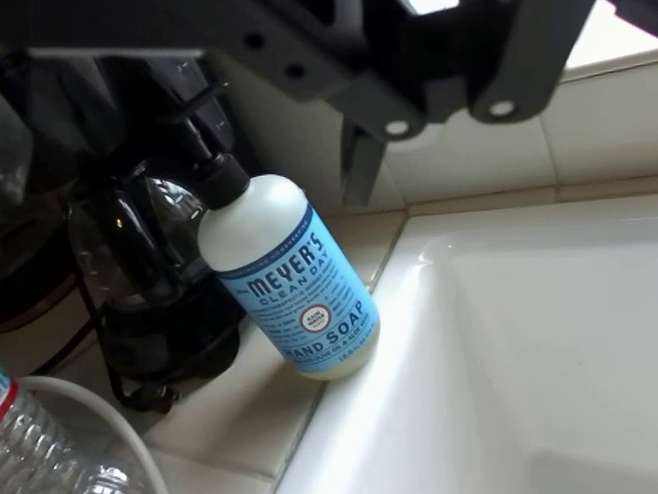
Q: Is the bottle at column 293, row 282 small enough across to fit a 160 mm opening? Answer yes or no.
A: yes
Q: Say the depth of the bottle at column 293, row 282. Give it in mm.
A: 312 mm
